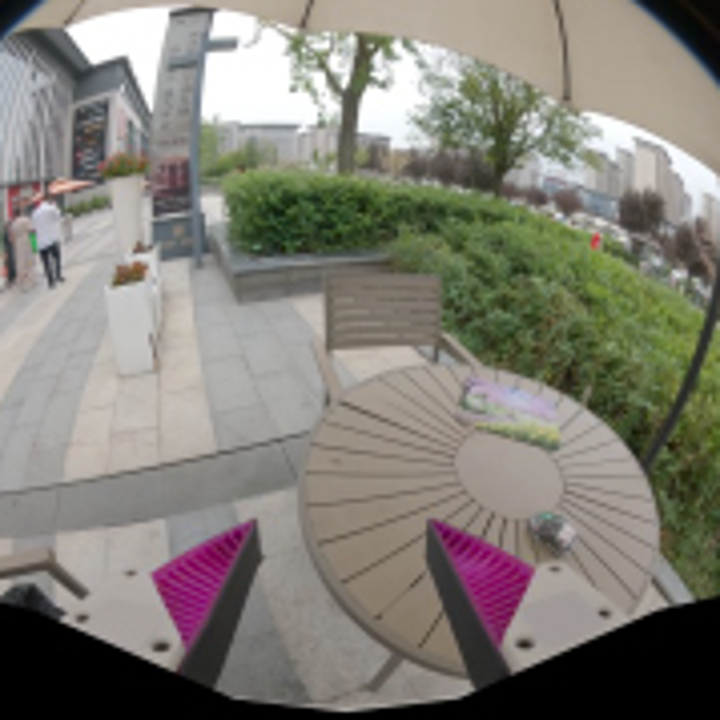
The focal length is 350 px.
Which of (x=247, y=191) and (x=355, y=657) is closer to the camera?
(x=355, y=657)

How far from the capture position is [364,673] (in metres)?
0.898

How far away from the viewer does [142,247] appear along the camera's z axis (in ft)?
8.885

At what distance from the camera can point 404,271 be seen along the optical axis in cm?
326.4

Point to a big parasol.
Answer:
(420, 2)

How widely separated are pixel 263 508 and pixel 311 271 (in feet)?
8.704

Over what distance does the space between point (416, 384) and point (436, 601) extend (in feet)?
1.873

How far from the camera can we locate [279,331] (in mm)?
2891

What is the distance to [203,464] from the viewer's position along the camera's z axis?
1.600 metres

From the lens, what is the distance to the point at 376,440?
71.2cm

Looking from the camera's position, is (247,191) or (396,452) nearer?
(396,452)

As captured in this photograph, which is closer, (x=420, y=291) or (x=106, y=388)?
(x=420, y=291)

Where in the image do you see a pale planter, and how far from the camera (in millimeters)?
(130,315), 1970 millimeters

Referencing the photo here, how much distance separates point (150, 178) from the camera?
153.60 inches

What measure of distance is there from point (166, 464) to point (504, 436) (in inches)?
62.26

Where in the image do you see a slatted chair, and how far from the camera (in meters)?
[388,315], 1.439 meters

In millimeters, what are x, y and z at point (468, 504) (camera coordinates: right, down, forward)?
(200, 258, 580)

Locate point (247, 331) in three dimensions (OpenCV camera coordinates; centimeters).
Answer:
(-94.2, -25.0, 285.8)

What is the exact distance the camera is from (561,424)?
2.659ft

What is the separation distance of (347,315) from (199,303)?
250.2 cm
